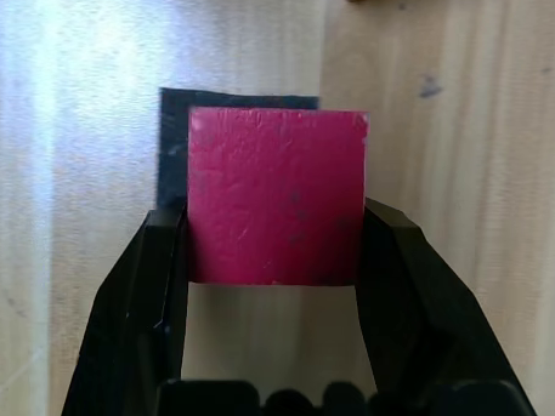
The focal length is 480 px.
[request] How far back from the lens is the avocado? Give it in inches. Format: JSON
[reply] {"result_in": null}
[request] Give a pixel on the red block, and its distance along the optical axis in inches. Format: JSON
[reply] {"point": [277, 198], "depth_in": 4.4}
